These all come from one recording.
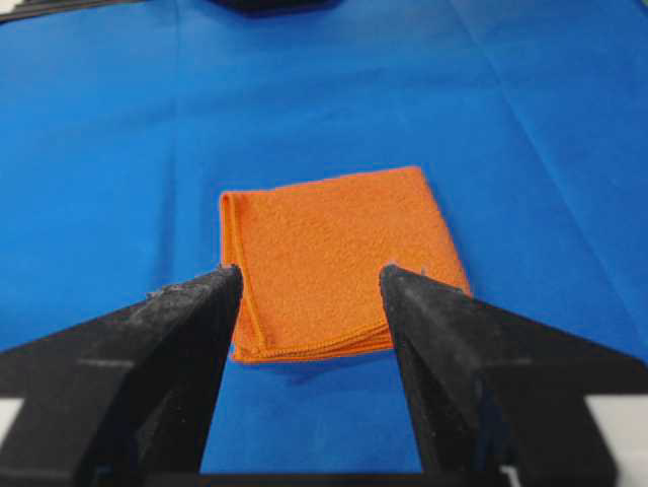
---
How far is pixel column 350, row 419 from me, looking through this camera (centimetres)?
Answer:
35.2
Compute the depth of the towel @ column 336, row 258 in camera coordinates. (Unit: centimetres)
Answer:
41.6
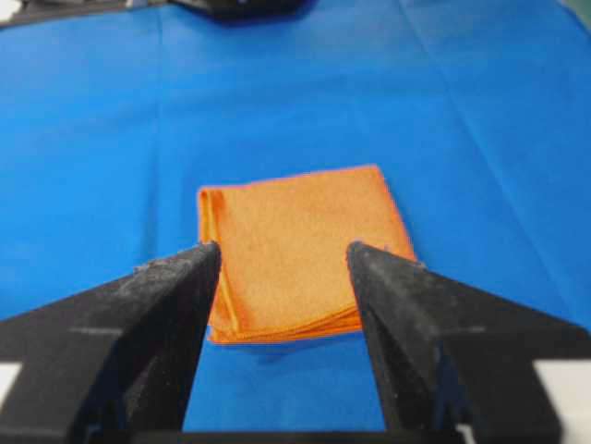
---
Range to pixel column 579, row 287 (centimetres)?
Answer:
40.0
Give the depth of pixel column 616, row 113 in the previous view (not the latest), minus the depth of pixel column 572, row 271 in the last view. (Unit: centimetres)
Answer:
11.1
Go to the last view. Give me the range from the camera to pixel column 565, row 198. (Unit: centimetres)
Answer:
46.1
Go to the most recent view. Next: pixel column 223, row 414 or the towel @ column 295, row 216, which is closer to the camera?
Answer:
pixel column 223, row 414
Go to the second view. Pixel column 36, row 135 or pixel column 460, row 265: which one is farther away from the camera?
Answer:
pixel column 36, row 135
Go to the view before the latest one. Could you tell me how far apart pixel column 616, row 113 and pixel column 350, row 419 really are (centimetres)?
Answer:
34.2
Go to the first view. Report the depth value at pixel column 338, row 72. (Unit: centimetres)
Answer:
59.7
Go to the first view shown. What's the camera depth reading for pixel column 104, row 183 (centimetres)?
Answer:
51.2
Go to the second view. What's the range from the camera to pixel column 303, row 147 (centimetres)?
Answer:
52.7
